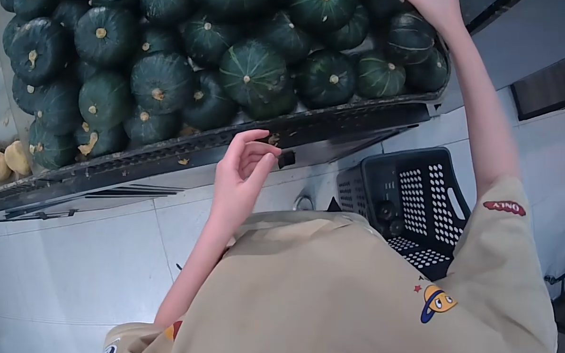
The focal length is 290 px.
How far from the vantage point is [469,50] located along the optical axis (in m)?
0.276

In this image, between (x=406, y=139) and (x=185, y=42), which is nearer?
(x=185, y=42)

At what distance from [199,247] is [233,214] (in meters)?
0.067

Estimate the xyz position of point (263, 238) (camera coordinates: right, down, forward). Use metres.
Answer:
(-0.026, 0.085, 0.393)

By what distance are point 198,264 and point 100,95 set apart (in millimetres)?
260

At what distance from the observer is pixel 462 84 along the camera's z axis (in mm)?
304

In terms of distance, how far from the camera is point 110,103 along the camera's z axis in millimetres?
331

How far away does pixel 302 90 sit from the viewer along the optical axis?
0.446 meters

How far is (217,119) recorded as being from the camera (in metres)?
0.429

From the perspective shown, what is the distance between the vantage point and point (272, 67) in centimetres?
35.6

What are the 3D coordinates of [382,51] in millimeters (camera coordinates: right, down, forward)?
(170, -209, 438)

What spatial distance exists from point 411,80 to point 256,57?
0.293 meters

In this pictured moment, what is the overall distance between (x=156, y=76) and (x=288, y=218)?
317 mm

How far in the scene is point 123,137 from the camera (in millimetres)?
440

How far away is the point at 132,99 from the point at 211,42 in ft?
0.469

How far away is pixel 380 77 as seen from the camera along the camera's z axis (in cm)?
44.1

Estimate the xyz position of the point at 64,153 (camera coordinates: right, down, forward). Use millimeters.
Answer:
(-372, -33, 394)

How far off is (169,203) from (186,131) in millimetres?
1050

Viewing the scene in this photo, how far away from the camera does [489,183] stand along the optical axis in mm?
301
